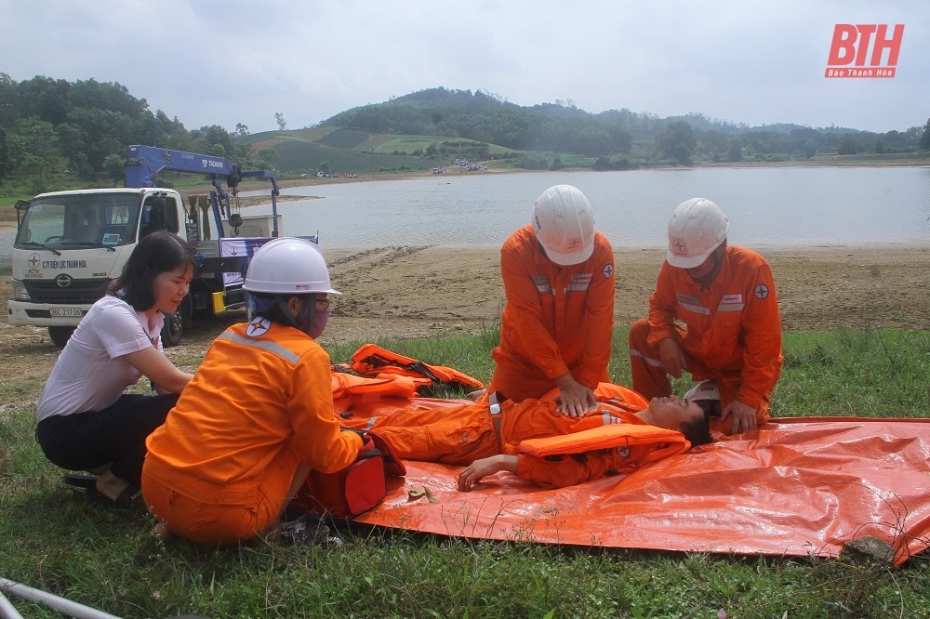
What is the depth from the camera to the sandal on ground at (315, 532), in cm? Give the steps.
Edge pixels: (280, 534), (342, 540)
True span across the line of sight ~ 26.7 cm
Apparent span = sqrt((342 - 280)**2 + (540 - 534)**2) = 62 px
Focal length ~ 720 px
Depth = focal length * true span / apparent span = 720 * 26.7 / 62 = 310.1 cm
